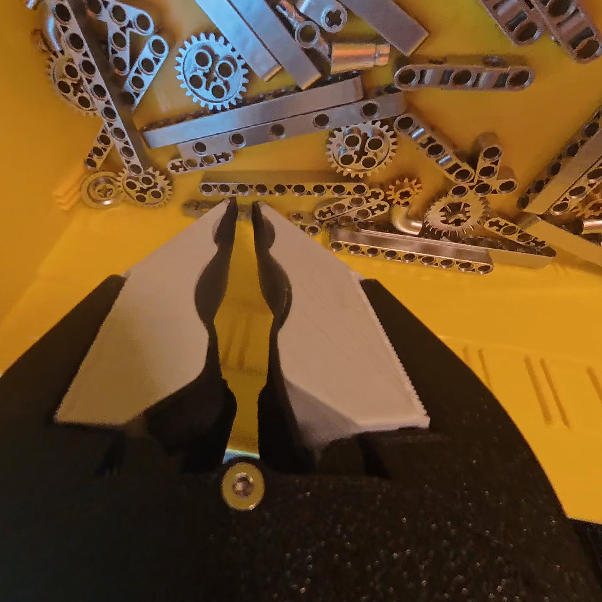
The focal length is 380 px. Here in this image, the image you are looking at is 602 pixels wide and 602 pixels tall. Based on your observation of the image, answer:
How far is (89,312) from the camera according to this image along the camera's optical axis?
0.265ft

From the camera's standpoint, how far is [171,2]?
4.01 inches

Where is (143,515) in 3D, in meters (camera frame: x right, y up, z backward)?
(-0.021, -0.027, -0.051)

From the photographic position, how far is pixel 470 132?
13.7 centimetres

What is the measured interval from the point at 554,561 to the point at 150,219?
168 millimetres

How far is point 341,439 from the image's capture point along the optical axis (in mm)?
69

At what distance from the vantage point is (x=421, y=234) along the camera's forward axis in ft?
0.575

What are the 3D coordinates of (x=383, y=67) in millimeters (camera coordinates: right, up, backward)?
(25, 76, -117)

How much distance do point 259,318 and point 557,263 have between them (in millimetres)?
141

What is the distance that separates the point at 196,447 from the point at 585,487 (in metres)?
0.125

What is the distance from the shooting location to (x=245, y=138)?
0.134 m

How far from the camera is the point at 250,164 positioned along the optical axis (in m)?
0.152

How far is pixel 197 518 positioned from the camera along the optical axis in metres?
0.052

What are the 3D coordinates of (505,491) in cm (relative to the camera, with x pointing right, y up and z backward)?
(2.8, -2.7, -6.5)

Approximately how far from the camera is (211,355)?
0.076 metres
